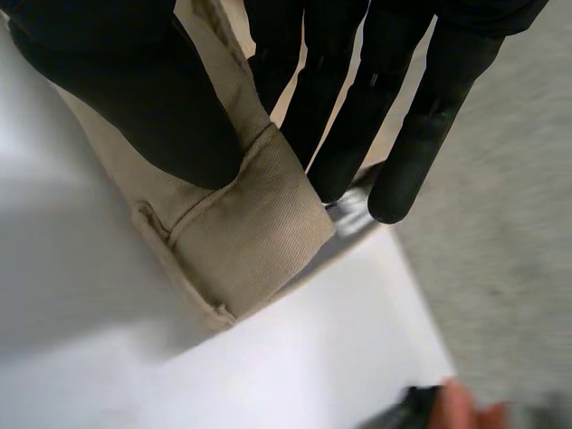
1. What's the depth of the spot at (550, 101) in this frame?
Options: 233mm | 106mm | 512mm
512mm
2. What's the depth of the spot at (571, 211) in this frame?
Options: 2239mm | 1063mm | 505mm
505mm
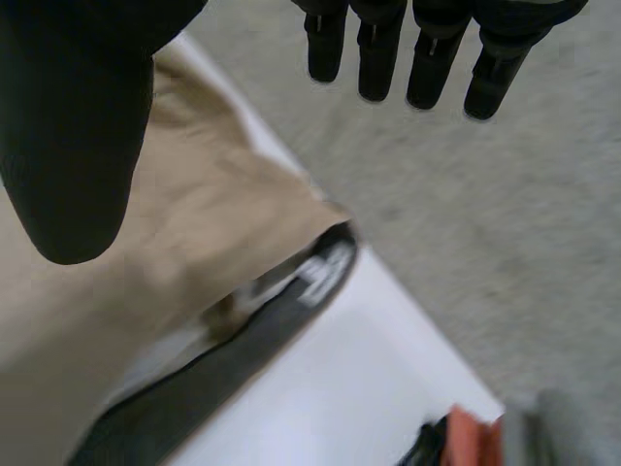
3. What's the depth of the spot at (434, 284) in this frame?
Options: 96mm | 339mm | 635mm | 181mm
635mm
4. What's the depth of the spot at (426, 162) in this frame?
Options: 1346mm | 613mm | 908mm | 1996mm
613mm
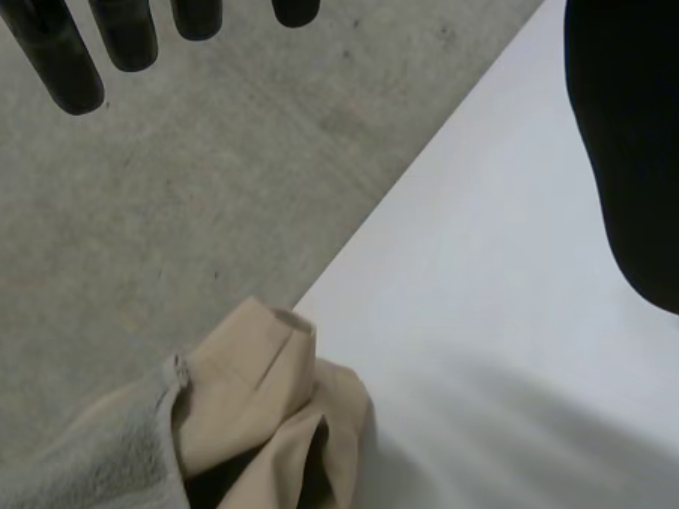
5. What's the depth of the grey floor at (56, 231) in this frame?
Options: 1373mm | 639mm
639mm
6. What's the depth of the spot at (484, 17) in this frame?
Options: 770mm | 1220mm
770mm
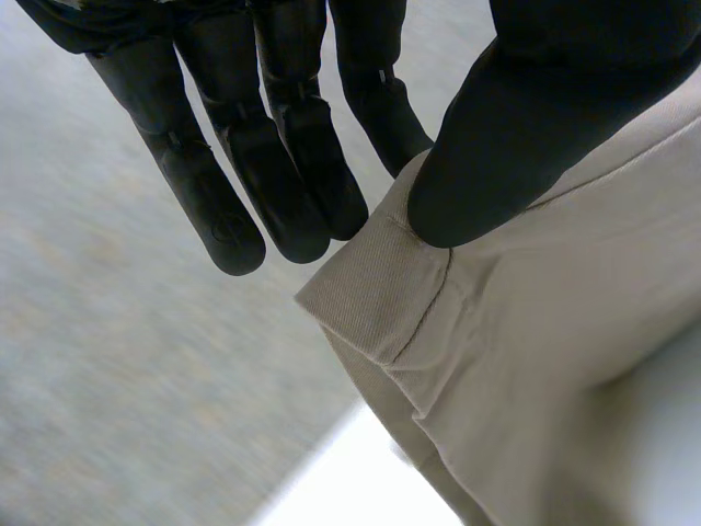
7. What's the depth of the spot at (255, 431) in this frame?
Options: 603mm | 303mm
603mm
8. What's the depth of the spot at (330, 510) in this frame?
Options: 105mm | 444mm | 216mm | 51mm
444mm
